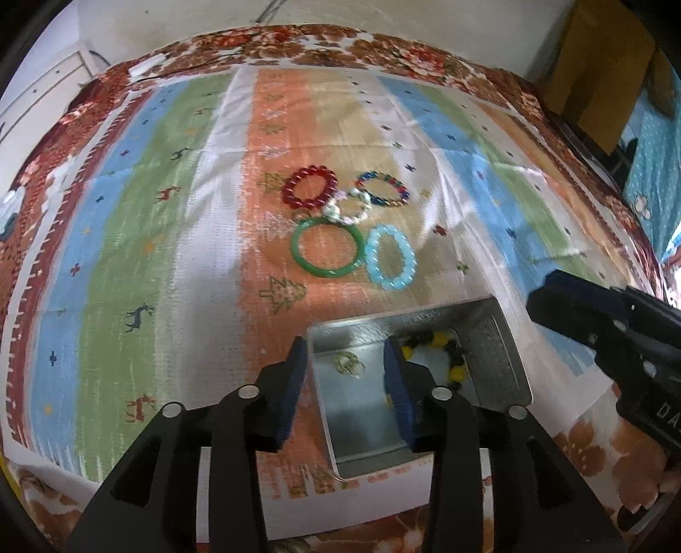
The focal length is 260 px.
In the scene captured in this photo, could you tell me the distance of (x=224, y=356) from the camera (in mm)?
188

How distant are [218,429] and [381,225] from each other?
0.858ft

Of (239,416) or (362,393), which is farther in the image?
(362,393)

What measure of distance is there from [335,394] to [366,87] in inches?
24.71

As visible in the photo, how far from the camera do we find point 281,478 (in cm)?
15.0

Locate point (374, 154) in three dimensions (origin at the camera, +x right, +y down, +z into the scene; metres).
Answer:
(0.043, -0.186, 0.352)

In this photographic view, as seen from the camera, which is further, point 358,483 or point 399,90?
point 399,90

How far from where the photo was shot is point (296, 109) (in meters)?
0.395

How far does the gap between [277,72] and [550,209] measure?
702 millimetres

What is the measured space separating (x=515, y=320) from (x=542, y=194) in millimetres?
369

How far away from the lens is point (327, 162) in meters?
0.327

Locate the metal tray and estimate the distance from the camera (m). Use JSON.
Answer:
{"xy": [502, 340], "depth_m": 0.165}

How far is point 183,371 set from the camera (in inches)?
6.83

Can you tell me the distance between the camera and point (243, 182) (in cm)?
28.6

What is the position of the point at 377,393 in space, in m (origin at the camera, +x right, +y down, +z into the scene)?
(0.026, 0.090, 0.195)

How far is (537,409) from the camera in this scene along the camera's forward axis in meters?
0.190

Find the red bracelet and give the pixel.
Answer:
(310,187)

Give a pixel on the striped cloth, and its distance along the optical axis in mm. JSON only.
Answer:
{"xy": [170, 238], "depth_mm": 230}

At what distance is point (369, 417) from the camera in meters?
0.185
